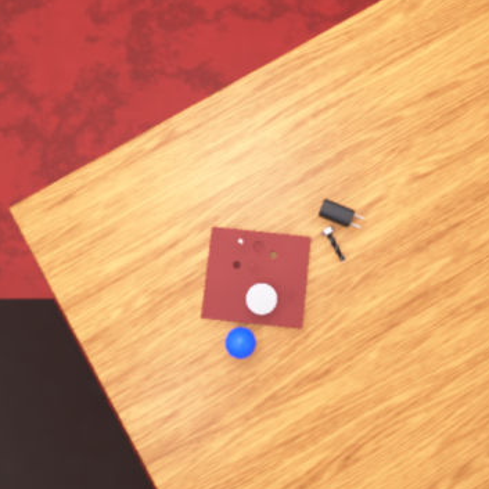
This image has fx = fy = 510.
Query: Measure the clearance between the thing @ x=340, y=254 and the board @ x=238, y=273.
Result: around 14 mm
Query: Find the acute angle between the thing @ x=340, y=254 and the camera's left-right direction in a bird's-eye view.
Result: around 63°
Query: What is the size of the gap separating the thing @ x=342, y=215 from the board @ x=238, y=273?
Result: around 30 mm
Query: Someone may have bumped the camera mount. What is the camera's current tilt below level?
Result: around 83°
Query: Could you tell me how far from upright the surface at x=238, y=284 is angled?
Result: around 90°
